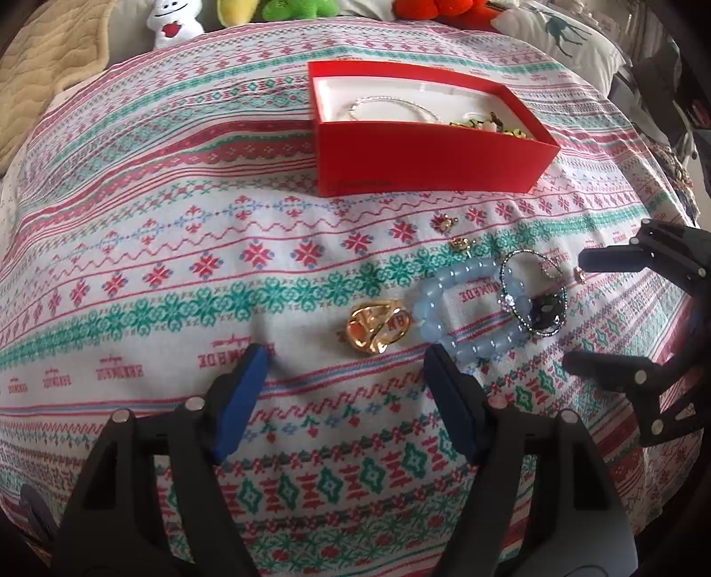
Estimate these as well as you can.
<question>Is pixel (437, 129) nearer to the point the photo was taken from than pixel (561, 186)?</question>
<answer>Yes</answer>
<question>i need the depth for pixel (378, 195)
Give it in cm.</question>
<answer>17.4 centimeters</answer>
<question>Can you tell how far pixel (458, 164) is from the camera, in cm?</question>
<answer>15.6 centimeters</answer>
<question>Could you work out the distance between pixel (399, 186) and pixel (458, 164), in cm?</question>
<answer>4.3 centimeters</answer>
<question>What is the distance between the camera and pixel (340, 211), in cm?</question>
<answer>16.5 centimeters</answer>
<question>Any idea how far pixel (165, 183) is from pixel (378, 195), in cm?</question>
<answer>14.7 centimeters</answer>
